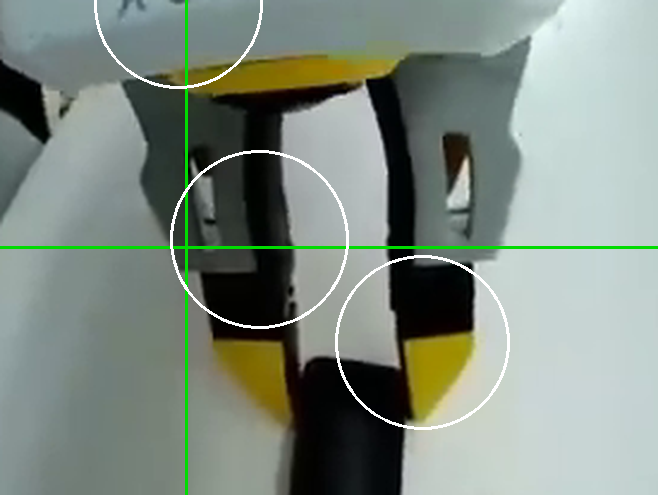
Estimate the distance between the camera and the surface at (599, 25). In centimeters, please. 31.2
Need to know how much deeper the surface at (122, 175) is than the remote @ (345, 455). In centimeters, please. 9.0
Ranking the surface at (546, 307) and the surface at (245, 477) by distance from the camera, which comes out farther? surface at (546, 307)
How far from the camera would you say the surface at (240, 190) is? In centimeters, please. 12.3
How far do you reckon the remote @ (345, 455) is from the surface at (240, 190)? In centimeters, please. 8.9
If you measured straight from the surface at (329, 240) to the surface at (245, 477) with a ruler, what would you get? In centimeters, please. 10.3
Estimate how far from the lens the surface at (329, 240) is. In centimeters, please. 21.6
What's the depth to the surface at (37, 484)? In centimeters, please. 16.3
